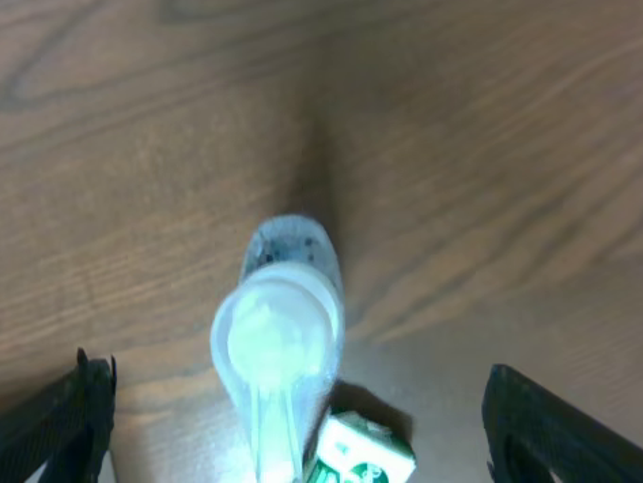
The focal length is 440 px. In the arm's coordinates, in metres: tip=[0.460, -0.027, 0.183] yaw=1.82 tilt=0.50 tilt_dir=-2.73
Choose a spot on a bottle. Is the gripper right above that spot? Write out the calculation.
Bottle: pixel (279, 319)
Spot straight below the gripper: (306, 368)
Gap right in the picture ~ -0.008 m
Gap up in the picture ~ 0.013 m
Picture right, in the arm's axes = (cos(yaw), sin(yaw)) = (cos(1.82), sin(1.82)) = (-0.247, 0.969)
Picture up, in the arm's axes = (-sin(yaw), cos(yaw)) = (-0.969, -0.247)
Move = gap right * picture right + gap up * picture up = -0.008 * (-0.247, 0.969) + 0.013 * (-0.969, -0.247) = (-0.011, -0.011) m
Goal = tip + move = (0.460, -0.027) + (-0.011, -0.011) = (0.449, -0.038) m
Distance to move = sqrt((-0.011)**2 + (-0.011)**2) = 0.016 m
Lined up (within 0.02 m)? 0.016 < 0.02, so yes
